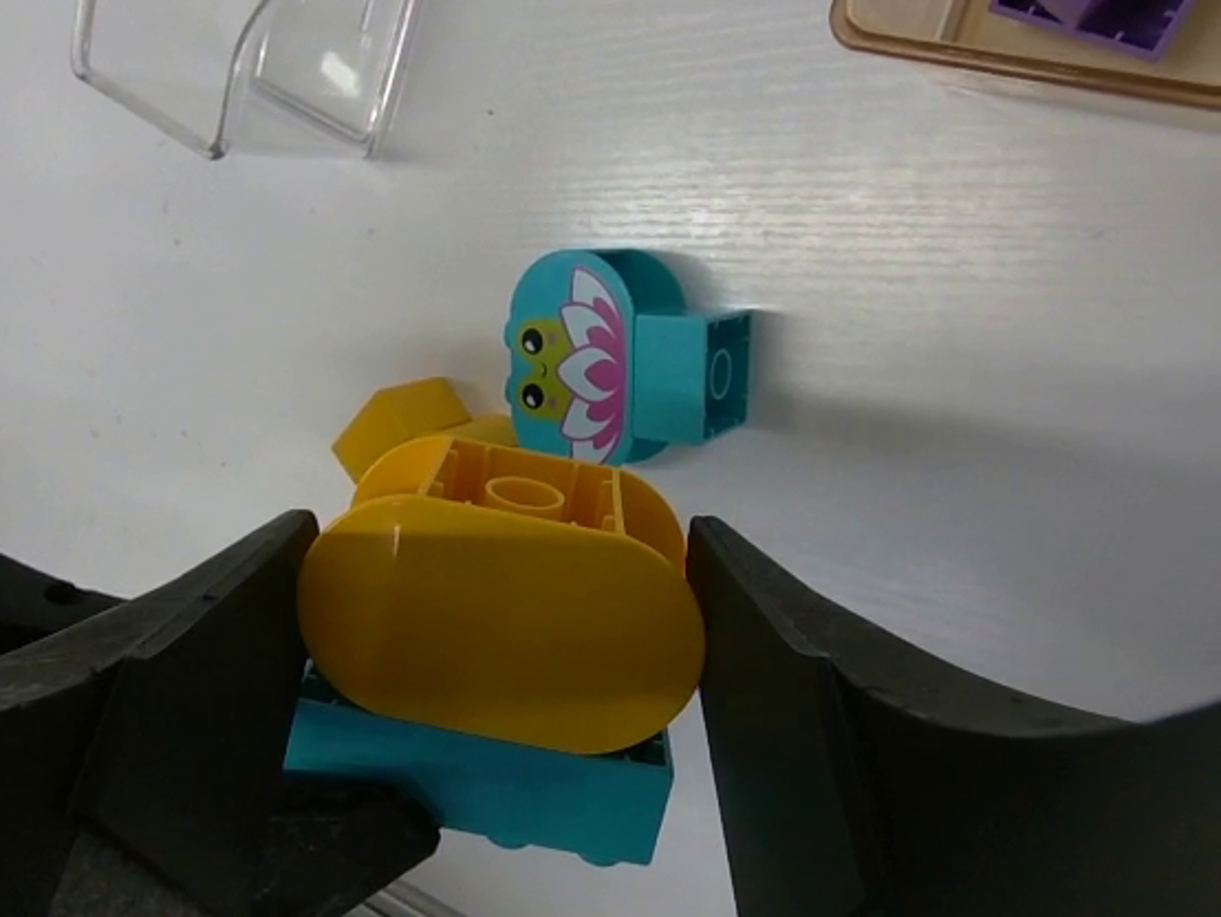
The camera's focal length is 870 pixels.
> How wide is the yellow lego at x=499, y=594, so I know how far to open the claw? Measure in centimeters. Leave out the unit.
5.8
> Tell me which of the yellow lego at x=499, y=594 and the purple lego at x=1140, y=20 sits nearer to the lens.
yellow lego
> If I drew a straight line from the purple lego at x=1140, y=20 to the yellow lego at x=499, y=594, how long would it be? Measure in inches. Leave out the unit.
6.0
